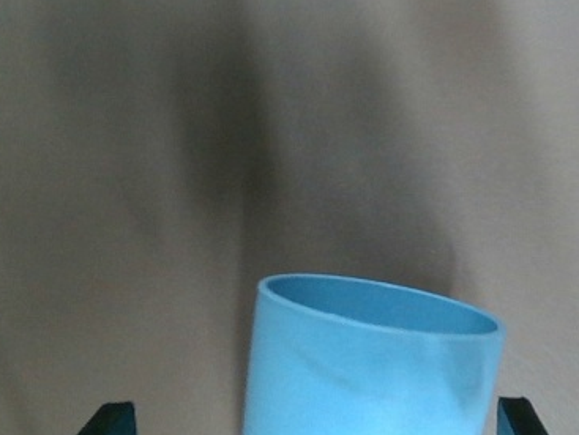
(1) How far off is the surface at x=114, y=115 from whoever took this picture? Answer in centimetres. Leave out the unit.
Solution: 25.3
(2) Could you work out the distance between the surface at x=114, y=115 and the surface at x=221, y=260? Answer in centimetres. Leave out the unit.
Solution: 7.4
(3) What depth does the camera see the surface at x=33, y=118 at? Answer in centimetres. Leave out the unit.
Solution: 26.0
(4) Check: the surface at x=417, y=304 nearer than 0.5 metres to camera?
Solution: yes
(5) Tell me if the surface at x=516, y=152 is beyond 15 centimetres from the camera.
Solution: yes
